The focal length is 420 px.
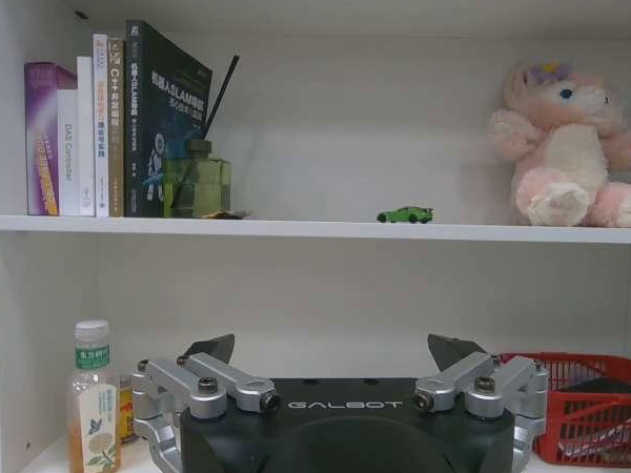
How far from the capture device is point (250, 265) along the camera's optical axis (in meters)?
0.746

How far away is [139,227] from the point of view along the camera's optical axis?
1.638 feet

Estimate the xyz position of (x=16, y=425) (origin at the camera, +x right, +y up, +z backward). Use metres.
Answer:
(-0.402, -0.254, -0.541)

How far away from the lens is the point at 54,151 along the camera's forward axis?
21.93 inches

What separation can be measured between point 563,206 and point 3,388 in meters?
0.751

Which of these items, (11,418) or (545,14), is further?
(545,14)

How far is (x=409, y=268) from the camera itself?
29.43 inches

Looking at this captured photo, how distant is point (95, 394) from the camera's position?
0.526 meters

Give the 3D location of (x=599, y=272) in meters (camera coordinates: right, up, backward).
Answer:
(0.516, -0.066, -0.750)

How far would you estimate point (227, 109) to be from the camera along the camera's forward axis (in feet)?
2.411

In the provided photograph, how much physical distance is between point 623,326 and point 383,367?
0.446m

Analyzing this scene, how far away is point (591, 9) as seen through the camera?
63.1cm

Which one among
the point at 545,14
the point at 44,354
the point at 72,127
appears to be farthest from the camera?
the point at 545,14

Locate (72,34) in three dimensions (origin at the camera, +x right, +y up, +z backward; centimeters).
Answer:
(-38.8, 32.3, -65.9)

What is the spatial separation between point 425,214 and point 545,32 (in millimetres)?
400

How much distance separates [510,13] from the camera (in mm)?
643

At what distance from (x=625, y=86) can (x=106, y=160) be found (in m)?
0.856

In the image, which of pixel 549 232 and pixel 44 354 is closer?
pixel 549 232

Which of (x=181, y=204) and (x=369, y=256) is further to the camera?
(x=369, y=256)

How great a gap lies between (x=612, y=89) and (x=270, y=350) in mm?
713

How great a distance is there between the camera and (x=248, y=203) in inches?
29.19

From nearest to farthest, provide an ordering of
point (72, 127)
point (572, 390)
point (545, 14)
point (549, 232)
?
point (549, 232), point (72, 127), point (545, 14), point (572, 390)

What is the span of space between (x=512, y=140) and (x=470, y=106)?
139 mm
